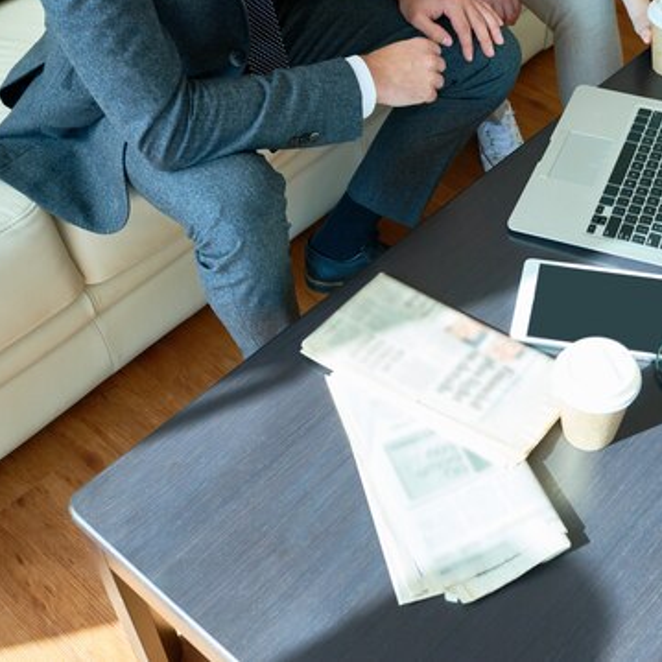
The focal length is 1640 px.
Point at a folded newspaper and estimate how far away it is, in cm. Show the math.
Position in the image: (439, 369)
Endpoints: (331, 316), (552, 425)
Size in pixels = √((552 − 331)² + (425 − 316)²) = 246 px
Real size ≈ 27.3 cm
Distance = focal length × real size / size in pixels = 1640 × 27.3 / 246 = 182.0 cm
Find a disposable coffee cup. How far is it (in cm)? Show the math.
Position in the image: (594, 390)
Endpoints: (585, 449), (602, 338)
Size in pixels = √((602 − 585)² + (449 − 338)²) = 112 px
Real size ≈ 11.6 cm
Distance = focal length × real size / size in pixels = 1640 × 11.6 / 112 = 169.9 cm
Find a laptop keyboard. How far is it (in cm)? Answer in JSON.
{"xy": [651, 179], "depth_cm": 202.8}
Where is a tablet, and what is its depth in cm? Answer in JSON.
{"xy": [594, 305], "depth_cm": 188.6}
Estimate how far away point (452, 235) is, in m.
1.98
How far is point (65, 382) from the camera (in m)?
2.20
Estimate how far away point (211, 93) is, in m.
1.95
